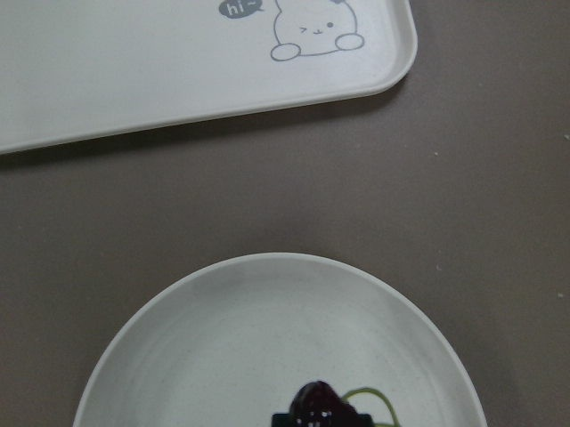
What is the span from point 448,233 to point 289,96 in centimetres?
12.4

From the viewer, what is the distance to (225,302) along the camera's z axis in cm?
21.8

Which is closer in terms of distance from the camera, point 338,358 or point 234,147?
point 338,358

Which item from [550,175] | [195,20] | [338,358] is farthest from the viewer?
[195,20]

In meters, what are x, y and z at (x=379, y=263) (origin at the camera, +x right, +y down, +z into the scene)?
(0.053, 0.029, 0.232)

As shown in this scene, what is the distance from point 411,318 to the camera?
207 millimetres

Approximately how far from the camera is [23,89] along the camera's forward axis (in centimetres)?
25.8

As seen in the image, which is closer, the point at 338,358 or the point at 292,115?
the point at 338,358

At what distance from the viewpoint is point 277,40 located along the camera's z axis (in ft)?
0.852

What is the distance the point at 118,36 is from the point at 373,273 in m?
0.217

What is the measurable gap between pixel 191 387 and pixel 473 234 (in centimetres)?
17.6

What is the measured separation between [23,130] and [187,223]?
11.9cm

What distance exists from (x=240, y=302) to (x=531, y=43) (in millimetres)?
238

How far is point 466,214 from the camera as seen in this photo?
0.236 m

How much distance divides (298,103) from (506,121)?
4.91 inches

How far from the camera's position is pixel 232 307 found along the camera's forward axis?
22.0 centimetres

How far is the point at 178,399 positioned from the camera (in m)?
0.214

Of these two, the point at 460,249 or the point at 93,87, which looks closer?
the point at 460,249

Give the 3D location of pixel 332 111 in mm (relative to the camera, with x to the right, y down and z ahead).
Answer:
(28, -61, 250)

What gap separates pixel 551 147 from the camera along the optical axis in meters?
0.242

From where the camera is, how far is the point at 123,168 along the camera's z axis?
0.809 ft

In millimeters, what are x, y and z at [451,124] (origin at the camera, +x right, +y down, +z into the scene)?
(99, -52, 247)

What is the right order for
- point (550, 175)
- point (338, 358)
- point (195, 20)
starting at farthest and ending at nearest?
point (195, 20) → point (550, 175) → point (338, 358)
